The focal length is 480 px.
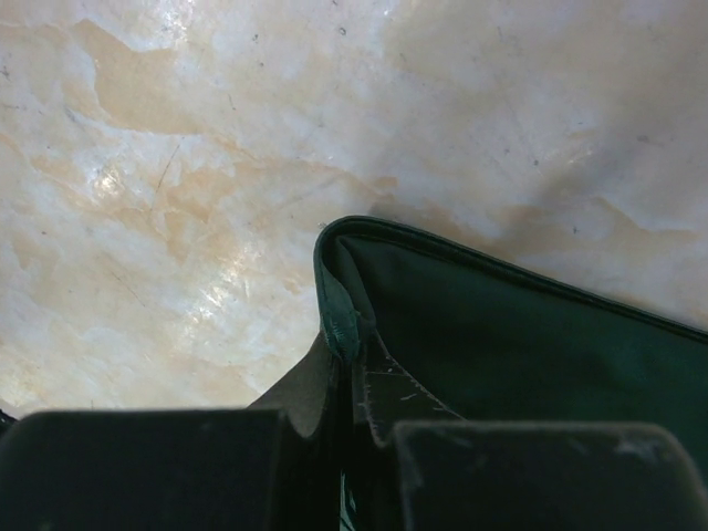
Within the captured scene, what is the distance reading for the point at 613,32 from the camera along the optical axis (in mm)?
105

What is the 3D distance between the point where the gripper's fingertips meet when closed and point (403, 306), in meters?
0.022

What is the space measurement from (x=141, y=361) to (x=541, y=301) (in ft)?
0.566

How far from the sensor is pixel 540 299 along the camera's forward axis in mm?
146

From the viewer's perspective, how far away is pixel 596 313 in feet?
0.475

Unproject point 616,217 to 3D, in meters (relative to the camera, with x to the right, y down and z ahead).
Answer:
(0.070, -0.013, 0.128)

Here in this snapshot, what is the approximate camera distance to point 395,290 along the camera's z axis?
15.7 centimetres

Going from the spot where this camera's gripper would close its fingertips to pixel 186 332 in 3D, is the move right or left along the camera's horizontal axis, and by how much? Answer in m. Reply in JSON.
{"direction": "left", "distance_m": 0.068}

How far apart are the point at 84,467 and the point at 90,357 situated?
0.737ft

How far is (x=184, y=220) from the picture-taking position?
0.164 m

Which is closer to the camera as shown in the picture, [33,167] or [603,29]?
[603,29]

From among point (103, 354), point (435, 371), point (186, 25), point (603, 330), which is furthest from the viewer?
point (103, 354)

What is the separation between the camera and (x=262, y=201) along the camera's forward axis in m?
0.152

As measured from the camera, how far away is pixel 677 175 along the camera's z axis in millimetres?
119

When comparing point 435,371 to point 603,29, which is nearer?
point 603,29

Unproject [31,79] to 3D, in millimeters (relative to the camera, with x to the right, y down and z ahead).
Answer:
(-100, -58, 146)

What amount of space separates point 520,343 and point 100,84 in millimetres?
154

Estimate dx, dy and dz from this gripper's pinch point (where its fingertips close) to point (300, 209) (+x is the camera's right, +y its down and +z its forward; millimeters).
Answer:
(-15, -37, 1)

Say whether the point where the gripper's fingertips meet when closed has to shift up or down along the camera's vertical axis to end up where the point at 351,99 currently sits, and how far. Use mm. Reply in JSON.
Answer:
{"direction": "up", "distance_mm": 64}

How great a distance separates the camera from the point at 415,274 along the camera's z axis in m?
0.152

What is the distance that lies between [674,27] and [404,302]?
10.0 centimetres

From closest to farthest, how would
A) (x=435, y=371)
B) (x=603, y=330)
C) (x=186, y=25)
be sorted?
(x=186, y=25), (x=603, y=330), (x=435, y=371)

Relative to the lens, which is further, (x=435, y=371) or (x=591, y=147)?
(x=435, y=371)

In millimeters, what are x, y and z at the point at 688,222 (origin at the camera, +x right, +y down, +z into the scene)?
(87, -11, 124)

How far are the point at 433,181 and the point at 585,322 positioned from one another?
65mm

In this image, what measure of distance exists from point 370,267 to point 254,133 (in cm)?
5.4

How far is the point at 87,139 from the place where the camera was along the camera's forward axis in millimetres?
154
